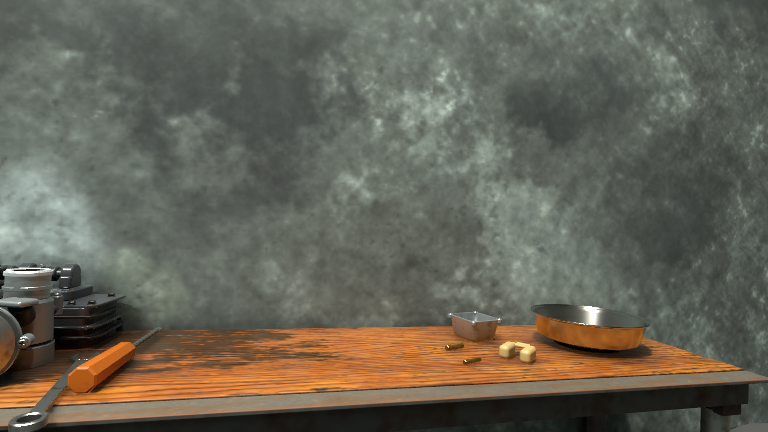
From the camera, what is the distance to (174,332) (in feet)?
1.76

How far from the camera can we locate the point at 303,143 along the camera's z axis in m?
0.60

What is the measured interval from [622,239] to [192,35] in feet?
2.52

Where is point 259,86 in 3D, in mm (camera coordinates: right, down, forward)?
(-177, -184, 584)

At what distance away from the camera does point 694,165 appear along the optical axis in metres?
0.78

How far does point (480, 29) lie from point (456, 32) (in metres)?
0.04

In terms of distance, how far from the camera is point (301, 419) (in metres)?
0.36

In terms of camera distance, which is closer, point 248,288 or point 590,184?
point 248,288

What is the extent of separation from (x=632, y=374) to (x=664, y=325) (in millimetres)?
381

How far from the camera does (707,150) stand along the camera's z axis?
2.574ft

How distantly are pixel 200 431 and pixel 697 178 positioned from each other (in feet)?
2.96

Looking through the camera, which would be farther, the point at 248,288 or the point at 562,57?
the point at 562,57

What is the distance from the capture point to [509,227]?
2.225ft

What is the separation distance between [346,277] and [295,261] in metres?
0.08

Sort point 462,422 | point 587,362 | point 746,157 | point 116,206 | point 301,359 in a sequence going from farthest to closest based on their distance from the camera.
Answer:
point 746,157 → point 116,206 → point 587,362 → point 301,359 → point 462,422

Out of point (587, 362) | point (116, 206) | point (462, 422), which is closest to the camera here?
point (462, 422)

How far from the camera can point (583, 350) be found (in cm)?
53.8

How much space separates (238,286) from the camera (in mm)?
573

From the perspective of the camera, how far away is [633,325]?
0.58m

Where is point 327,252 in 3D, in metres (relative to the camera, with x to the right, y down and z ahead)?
(-0.083, 0.054, 0.604)

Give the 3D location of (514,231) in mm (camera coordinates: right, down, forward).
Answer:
(217, 26, 680)

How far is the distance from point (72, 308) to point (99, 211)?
0.454 ft
